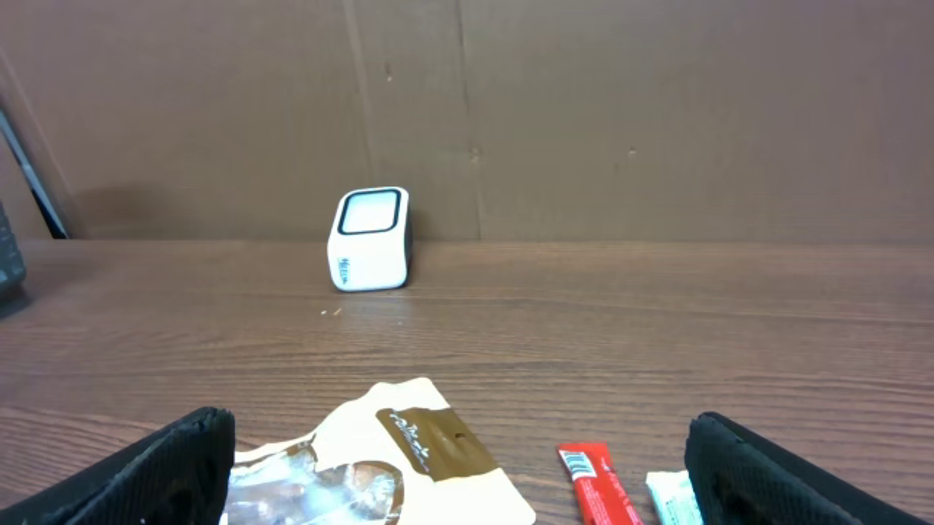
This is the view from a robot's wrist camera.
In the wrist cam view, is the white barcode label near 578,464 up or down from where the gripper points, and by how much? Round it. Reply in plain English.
7 in down relative to the gripper axis.

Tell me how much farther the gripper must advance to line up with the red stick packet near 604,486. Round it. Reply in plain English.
It's 5 in.

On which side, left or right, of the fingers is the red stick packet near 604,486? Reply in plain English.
Should be right.

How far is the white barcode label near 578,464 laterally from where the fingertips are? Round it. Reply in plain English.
Looks like 3 in right.

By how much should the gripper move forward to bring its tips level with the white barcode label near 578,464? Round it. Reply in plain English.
I'd say 6 in.

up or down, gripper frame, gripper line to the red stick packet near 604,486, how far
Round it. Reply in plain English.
Estimate: 6 in down.

